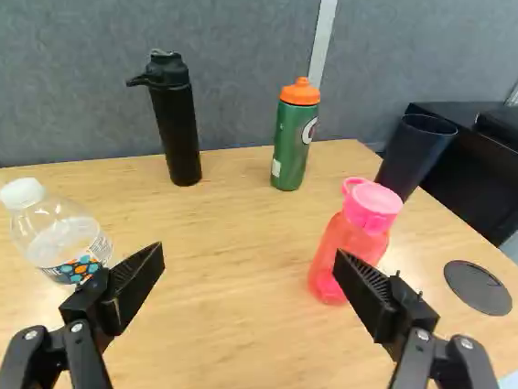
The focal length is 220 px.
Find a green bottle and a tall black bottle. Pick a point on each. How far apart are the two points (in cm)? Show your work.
Green bottle: pixel (299, 97), depth ≈ 36.9 cm
Tall black bottle: pixel (165, 76), depth ≈ 34.8 cm
Difference across the image ≈ 22.2 cm
Depth difference = 36.9 - 34.8 = 2.1 cm
Distance = sqrt(difference across the image^2 + depth difference^2) = sqrt(22.2^2 + 2.1^2) = 22.3 cm
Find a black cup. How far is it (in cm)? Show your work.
Pixel: (421, 135)
Edges: (391, 136), (432, 166)
Apparent size = sqrt((432 - 391)^2 + (166 - 136)^2) = 51 px
Physical size ≈ 8.6 cm
Distance = focal length * physical size / apparent size = 220 * 8.6 / 51 = 37.1 cm
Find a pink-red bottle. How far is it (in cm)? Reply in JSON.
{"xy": [359, 229], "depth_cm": 21.2}
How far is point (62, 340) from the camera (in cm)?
10.1
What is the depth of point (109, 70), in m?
0.482
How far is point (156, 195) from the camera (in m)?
0.471
